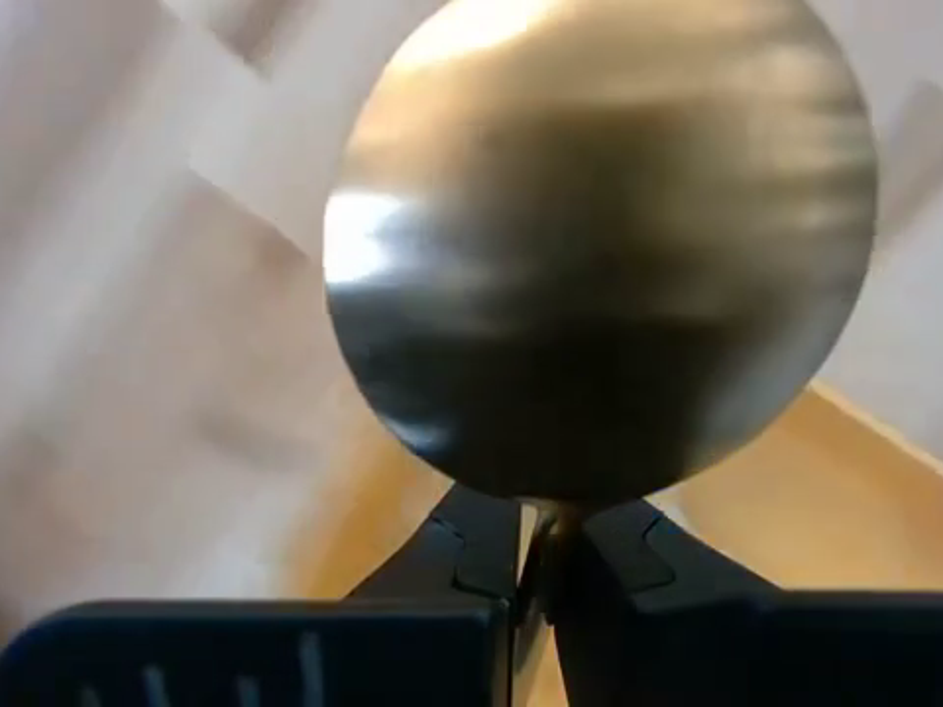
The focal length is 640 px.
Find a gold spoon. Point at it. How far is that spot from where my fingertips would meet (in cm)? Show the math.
Where the fingertips would meet: pixel (527, 470), depth ≈ 11.0 cm
Gold spoon: pixel (598, 256), depth ≈ 5.9 cm
Ahead = object depth − fingertip depth = 5.9 − 11.0 = -5.1 cm
Right of the fingertips ≈ 0.2 cm
Down from the fingertips ≈ -2.9 cm
Distance = √(ahead² + right² + down²) = √((-5.1)² + 0.2² + (-2.9)²) = 5.9 cm
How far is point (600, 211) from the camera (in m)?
0.059
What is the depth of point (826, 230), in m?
0.061
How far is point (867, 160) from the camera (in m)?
0.064
